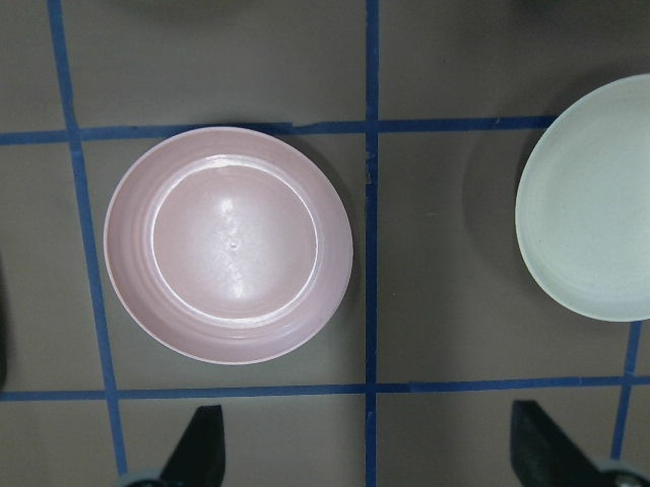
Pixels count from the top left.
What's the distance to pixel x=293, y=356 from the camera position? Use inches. 16.9 inches
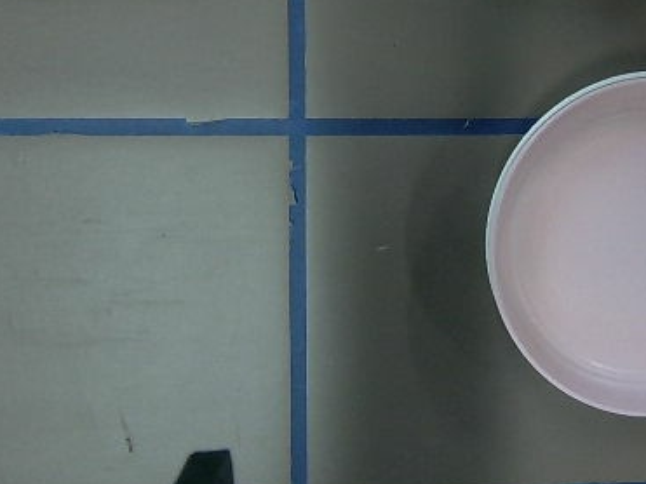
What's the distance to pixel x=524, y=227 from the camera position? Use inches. 19.1 inches
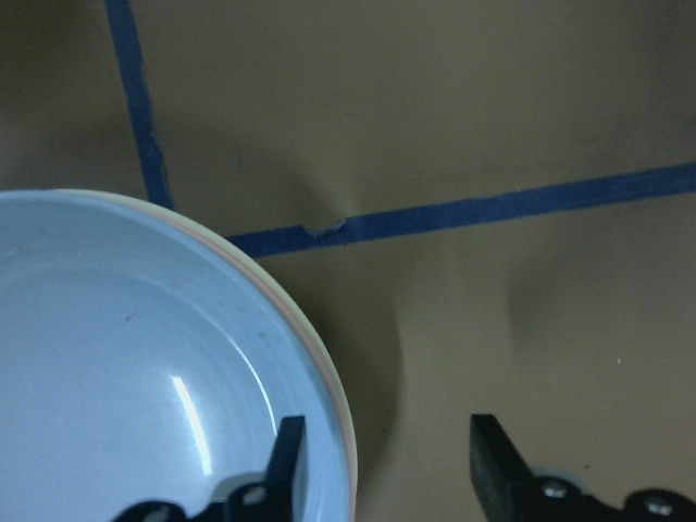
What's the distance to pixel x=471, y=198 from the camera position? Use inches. 7.3 inches
